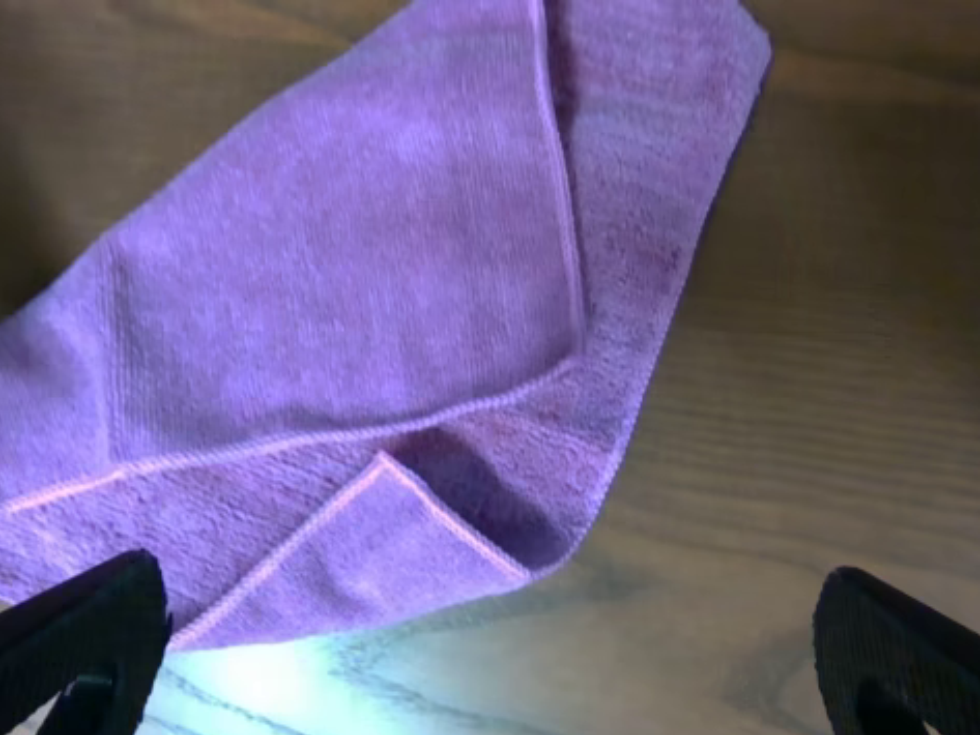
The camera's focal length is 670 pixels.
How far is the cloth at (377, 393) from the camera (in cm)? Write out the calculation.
Physical span ≈ 18.6 cm
Opposite edges: (191, 166), (531, 581)
Span in pixels = √((531 − 191)² + (581 − 166)²) = 536 px
Distance = focal length × physical span ÷ span in pixels = 670 × 18.6 ÷ 536 = 23.3 cm
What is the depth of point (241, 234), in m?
0.241
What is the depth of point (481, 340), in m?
0.237
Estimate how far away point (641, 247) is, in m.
0.231
